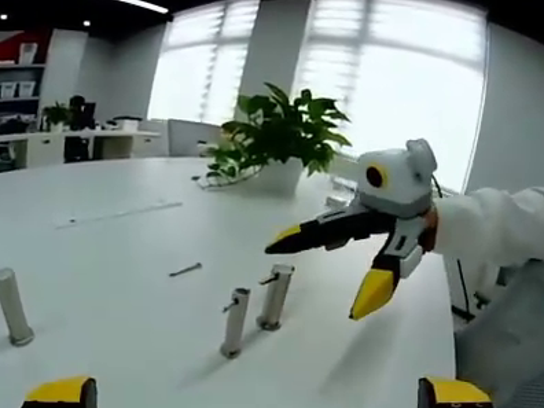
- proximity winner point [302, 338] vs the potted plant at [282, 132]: point [302, 338]
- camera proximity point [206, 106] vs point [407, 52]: point [407, 52]
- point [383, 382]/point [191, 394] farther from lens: point [383, 382]
